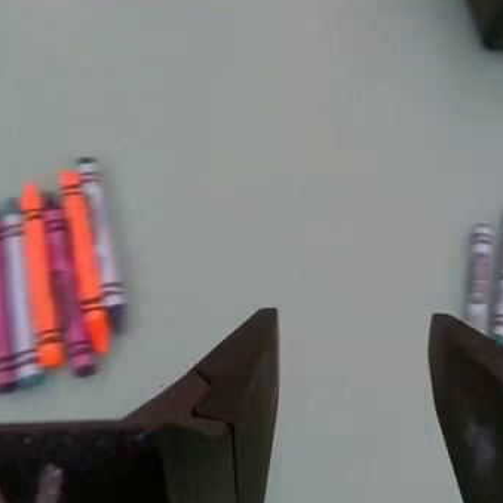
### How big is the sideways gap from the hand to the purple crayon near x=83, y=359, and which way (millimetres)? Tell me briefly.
Estimate: 107 millimeters to the left.

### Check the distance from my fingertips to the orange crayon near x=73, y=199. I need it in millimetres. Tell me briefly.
Estimated at 179 millimeters.

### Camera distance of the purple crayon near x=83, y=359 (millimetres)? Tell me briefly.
Somewhere near 200 millimeters.

